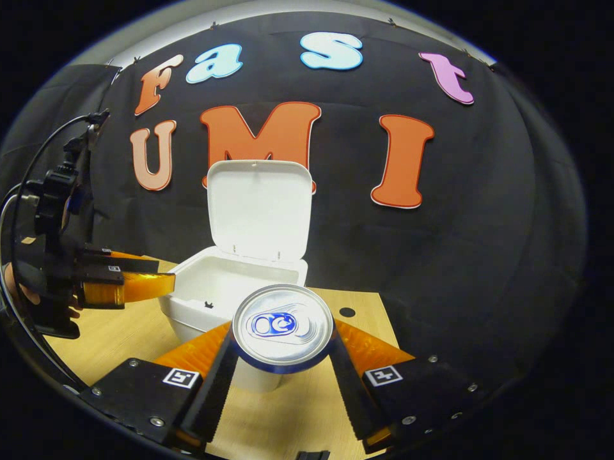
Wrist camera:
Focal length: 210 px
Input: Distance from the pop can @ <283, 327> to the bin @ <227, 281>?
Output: 31.4 cm
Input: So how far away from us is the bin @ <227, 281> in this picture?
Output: 38.4 cm
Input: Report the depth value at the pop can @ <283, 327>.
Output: 11.2 cm
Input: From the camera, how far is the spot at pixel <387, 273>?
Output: 59.8 cm
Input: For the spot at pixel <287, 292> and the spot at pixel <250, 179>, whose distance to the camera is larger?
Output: The spot at pixel <250, 179>
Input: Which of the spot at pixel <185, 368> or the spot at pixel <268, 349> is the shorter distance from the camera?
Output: The spot at pixel <185, 368>
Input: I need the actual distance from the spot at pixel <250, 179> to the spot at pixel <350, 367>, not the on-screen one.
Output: 30.7 cm
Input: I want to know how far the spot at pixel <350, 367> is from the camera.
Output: 7.9 cm
